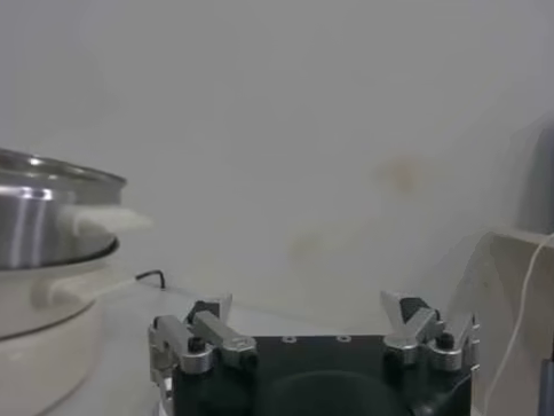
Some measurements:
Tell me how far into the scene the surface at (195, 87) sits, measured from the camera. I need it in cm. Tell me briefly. I'd estimate 75.0 cm.
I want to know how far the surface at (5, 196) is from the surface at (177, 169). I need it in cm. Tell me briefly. Around 47.9 cm.
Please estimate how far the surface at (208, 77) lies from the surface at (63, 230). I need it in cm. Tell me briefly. Estimated: 51.2 cm.
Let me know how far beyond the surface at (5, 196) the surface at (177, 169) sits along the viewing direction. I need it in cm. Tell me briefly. 47.4 cm, approximately.
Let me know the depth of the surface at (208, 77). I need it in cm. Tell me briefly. The camera is 74.8 cm from the surface at (208, 77).
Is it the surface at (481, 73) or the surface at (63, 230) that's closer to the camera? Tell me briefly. The surface at (63, 230) sits closer.
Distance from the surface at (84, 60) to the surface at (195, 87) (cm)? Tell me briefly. About 22.8 cm, straight-line.
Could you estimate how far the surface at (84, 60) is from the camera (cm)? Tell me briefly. 75.9 cm from the camera.
